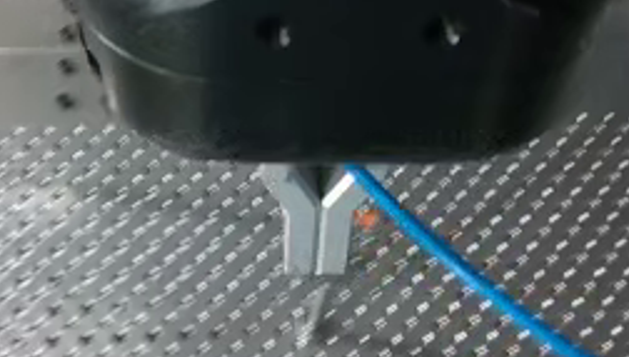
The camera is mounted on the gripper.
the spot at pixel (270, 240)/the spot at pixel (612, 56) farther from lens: the spot at pixel (612, 56)
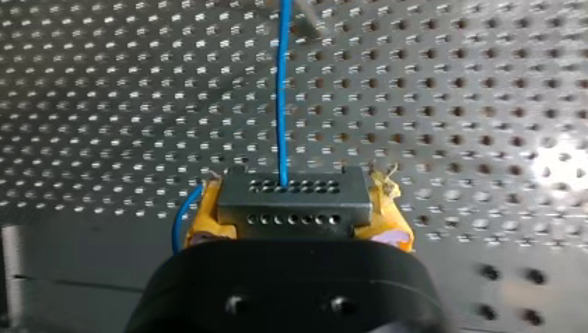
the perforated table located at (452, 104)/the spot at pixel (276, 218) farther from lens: the perforated table located at (452, 104)
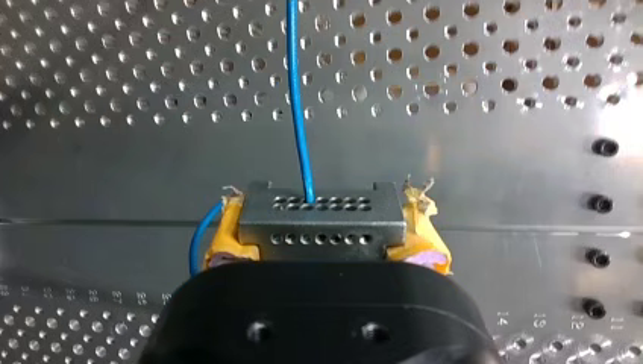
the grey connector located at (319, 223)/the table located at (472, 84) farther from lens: the table
